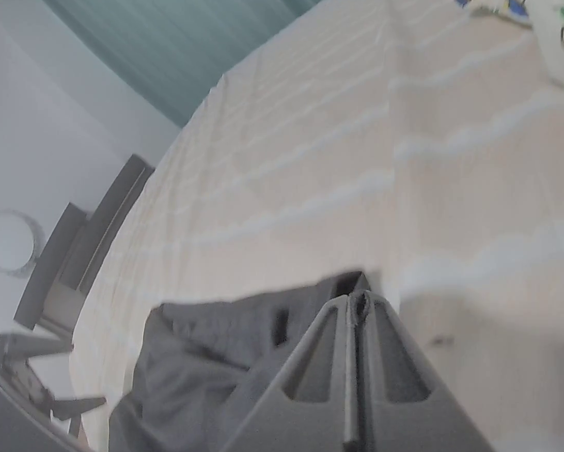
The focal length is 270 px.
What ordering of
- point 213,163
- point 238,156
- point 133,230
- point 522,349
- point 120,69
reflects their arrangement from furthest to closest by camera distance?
point 120,69 > point 133,230 > point 213,163 > point 238,156 > point 522,349

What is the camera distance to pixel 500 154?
10.5 cm

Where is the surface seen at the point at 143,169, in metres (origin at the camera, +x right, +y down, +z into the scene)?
(-1.226, -0.437, 2.276)

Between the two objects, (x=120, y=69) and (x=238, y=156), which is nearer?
(x=238, y=156)

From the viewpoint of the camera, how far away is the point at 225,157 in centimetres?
43.8

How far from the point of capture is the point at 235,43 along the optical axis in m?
1.49

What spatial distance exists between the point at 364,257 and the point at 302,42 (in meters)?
0.59

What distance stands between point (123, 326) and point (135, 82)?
94.56 inches

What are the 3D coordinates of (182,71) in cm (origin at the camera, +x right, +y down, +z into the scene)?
(-83.1, -112.9, 184.7)

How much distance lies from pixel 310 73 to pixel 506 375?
1.394 ft

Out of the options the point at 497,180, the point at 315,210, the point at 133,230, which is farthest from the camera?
the point at 133,230

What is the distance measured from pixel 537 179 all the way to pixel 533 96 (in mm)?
58

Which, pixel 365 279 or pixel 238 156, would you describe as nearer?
pixel 365 279

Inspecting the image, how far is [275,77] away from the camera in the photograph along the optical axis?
20.25 inches

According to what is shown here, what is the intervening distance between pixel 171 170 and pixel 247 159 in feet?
1.59

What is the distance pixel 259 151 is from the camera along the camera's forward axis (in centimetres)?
35.1

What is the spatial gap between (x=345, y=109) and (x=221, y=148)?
0.30 meters

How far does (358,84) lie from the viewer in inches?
9.86

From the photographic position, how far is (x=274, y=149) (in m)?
0.32

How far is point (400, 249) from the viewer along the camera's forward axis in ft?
0.45

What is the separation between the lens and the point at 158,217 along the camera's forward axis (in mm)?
575

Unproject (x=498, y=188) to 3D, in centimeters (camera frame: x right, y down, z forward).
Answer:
(10.3, -1.3, 10.2)

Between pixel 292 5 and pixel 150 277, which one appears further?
pixel 292 5
